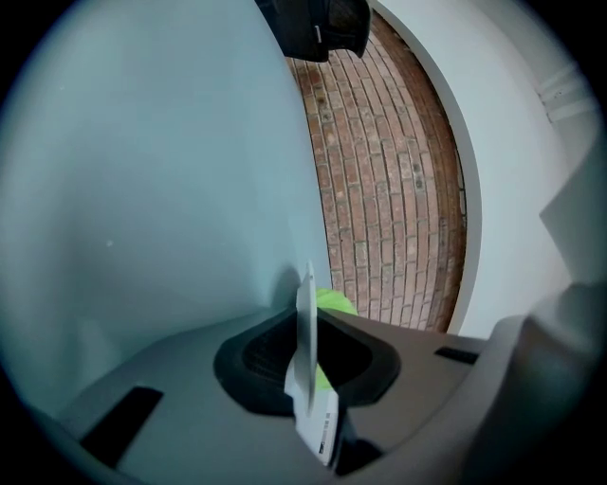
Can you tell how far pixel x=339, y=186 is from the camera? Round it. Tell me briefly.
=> The depth is 56 centimetres.
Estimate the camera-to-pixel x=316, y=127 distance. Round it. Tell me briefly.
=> The camera is 52 centimetres from pixel x=316, y=127.
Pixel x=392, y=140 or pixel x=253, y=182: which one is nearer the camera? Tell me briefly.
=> Pixel x=253, y=182 is nearer.
